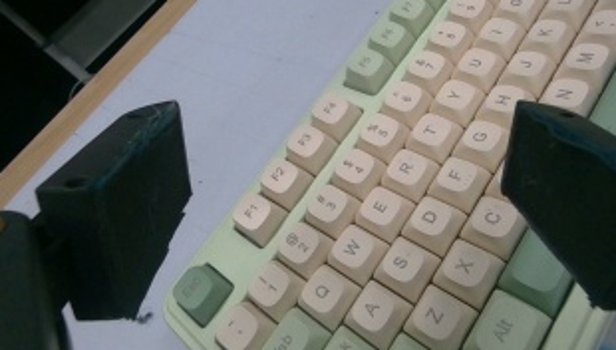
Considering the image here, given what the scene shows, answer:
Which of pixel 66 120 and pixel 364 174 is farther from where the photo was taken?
pixel 66 120

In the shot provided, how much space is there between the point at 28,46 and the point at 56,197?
5.355 ft

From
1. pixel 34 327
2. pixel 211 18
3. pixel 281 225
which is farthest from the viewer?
pixel 211 18

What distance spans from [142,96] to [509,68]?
0.919 feet

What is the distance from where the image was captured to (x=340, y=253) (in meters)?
0.160

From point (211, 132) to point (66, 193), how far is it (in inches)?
8.65

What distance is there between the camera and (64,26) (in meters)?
1.435

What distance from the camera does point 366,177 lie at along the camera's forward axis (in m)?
0.171

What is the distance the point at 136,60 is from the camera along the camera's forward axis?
16.27 inches

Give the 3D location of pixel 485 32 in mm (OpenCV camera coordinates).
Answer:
(78, -62, 183)

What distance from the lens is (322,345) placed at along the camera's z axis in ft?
0.492

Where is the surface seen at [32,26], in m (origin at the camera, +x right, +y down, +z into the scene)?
(-0.873, -0.471, 1.374)

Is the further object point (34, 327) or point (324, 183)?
point (324, 183)

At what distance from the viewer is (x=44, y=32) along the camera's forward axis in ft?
4.598

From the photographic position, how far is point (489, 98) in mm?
167

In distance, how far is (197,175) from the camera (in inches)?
10.55

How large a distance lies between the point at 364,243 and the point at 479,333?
4.8cm

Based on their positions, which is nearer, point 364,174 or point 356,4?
point 364,174

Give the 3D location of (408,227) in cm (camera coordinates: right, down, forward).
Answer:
(3.6, 1.9, 15.6)

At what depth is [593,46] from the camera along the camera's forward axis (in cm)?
15.9

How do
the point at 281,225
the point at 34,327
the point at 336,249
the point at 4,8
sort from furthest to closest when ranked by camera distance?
the point at 4,8, the point at 281,225, the point at 336,249, the point at 34,327

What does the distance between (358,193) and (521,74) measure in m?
0.080

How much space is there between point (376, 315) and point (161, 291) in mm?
134
